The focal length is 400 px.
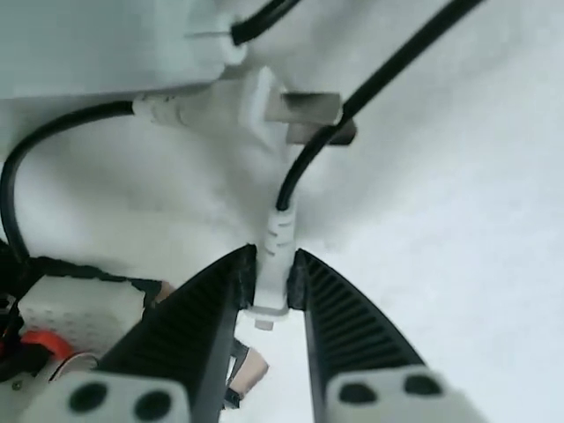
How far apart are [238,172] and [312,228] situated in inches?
1.11

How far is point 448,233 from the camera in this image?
0.11m

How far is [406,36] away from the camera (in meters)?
0.08

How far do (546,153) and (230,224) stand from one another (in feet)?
0.28

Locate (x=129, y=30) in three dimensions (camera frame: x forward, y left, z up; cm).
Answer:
(6.4, 2.3, 2.8)

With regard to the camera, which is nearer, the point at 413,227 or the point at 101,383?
the point at 101,383

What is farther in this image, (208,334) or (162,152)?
(162,152)

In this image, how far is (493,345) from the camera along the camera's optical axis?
0.14 metres

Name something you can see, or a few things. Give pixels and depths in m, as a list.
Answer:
- white plug (276,231): 0.113 m

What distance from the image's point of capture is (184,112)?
0.09m

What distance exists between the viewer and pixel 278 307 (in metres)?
0.12

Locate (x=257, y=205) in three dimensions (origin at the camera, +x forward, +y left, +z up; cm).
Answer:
(12.0, 0.6, 0.0)

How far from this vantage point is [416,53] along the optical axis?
0.08m

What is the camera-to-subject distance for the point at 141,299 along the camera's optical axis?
16.3 centimetres

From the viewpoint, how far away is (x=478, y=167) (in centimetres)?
9.5

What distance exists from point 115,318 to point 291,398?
0.325 ft

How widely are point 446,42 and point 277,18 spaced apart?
0.03 metres
